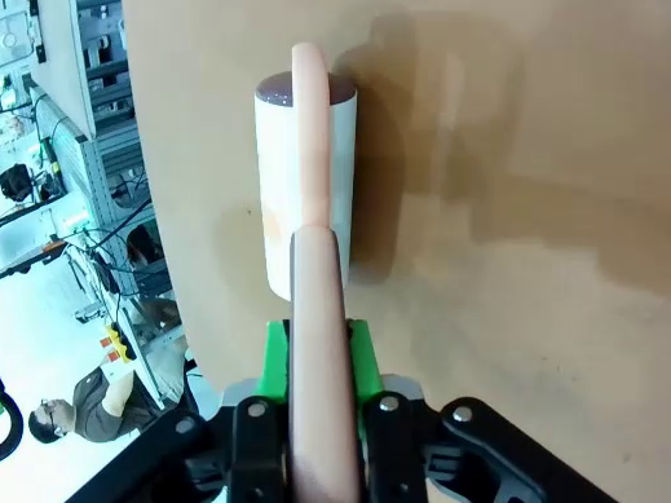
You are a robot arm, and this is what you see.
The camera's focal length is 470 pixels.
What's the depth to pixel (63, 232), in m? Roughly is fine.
Depth: 1.29 m.
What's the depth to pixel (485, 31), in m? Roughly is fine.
Depth: 0.14 m.
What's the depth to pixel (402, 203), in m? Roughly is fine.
Depth: 0.20 m.
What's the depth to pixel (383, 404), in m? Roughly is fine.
Depth: 0.11 m.
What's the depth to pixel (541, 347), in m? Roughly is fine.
Depth: 0.18 m.
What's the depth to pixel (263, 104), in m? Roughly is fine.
Depth: 0.17 m.
